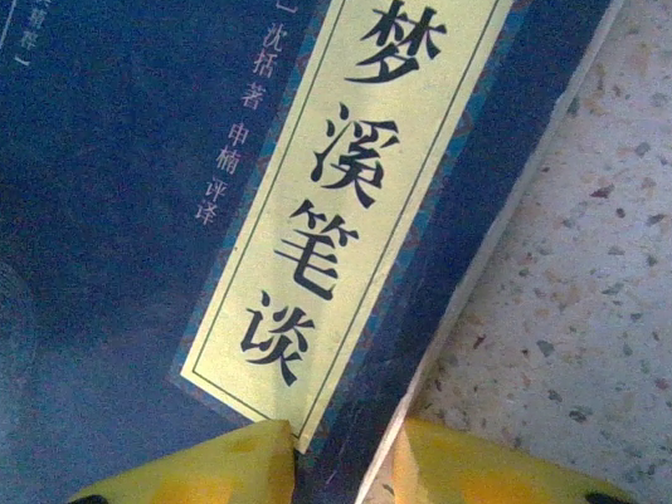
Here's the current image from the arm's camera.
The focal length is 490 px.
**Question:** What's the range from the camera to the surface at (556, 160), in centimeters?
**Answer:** 8.5 cm.

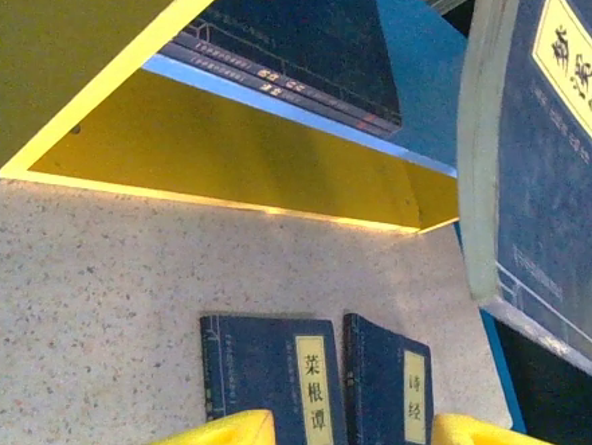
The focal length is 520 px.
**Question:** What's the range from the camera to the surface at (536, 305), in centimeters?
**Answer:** 16.8 cm.

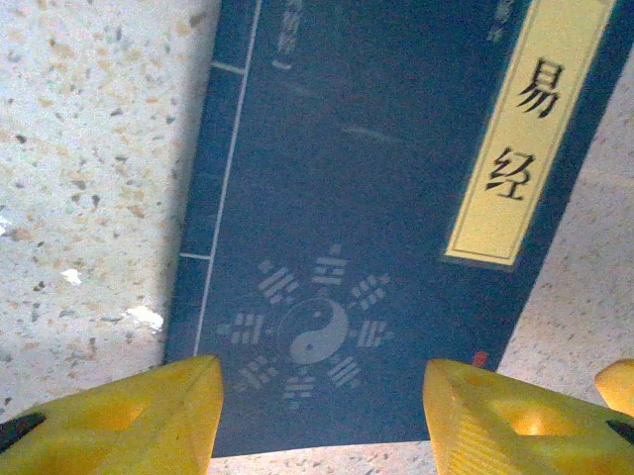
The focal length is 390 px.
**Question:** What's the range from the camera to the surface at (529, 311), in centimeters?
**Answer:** 18.6 cm.

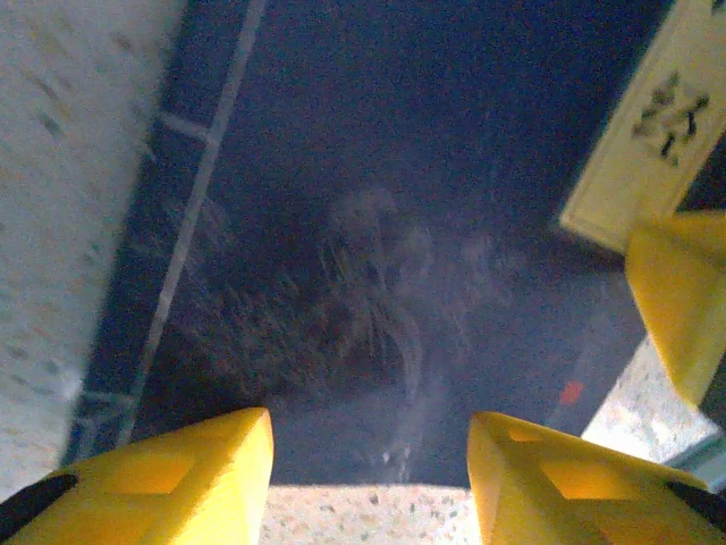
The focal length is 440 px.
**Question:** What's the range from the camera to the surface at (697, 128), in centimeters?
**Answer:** 10.3 cm.

